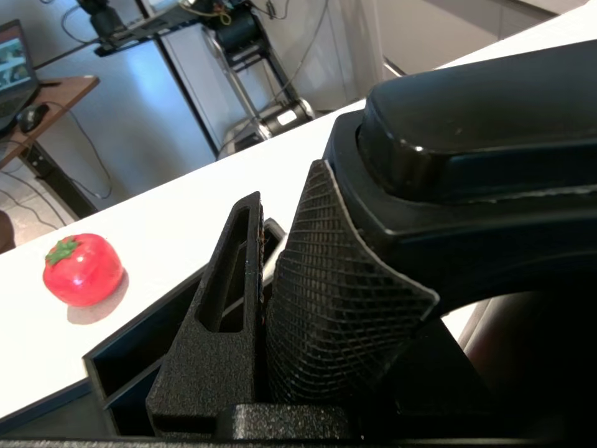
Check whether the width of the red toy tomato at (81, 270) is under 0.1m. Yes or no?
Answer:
Yes
